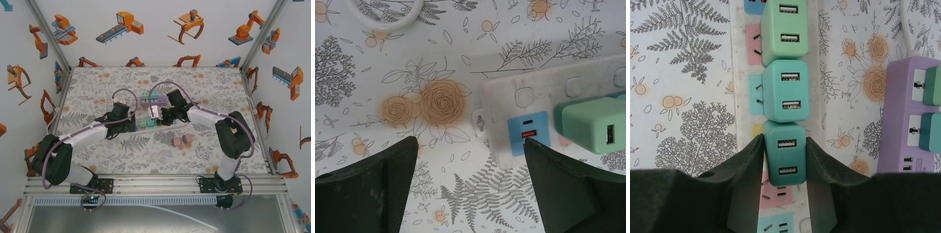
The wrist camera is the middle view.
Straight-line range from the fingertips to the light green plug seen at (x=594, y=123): 0.084 meters.
